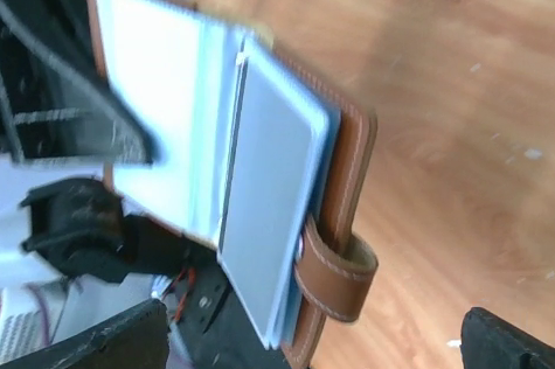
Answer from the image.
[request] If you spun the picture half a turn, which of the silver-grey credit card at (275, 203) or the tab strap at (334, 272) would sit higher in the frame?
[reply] the tab strap
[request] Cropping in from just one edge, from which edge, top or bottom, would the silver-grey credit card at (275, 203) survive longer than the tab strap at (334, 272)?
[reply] bottom
